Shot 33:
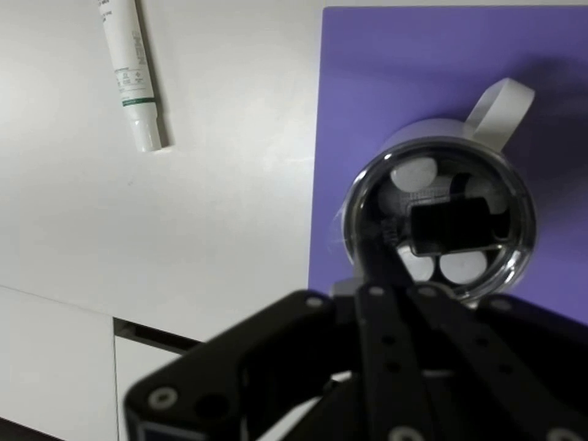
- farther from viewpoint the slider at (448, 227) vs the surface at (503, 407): the slider at (448, 227)
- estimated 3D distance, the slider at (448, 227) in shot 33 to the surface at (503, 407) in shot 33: 5.4 inches
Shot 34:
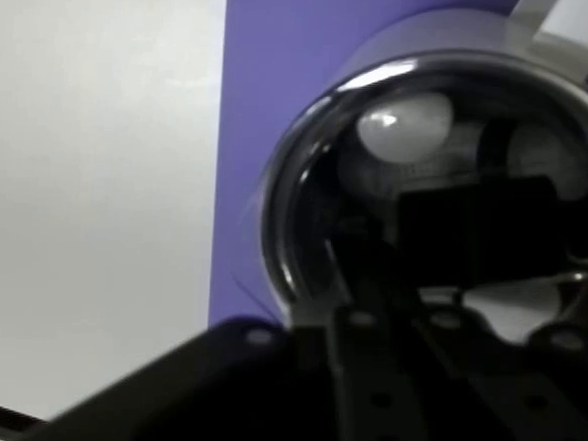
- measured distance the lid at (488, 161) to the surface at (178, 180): 5.6 inches
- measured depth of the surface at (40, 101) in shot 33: 14.5 inches
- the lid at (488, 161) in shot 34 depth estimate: 7.1 inches
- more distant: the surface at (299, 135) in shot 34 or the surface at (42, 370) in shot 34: the surface at (42, 370) in shot 34
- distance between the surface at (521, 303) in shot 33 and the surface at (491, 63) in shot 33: 7.5 inches
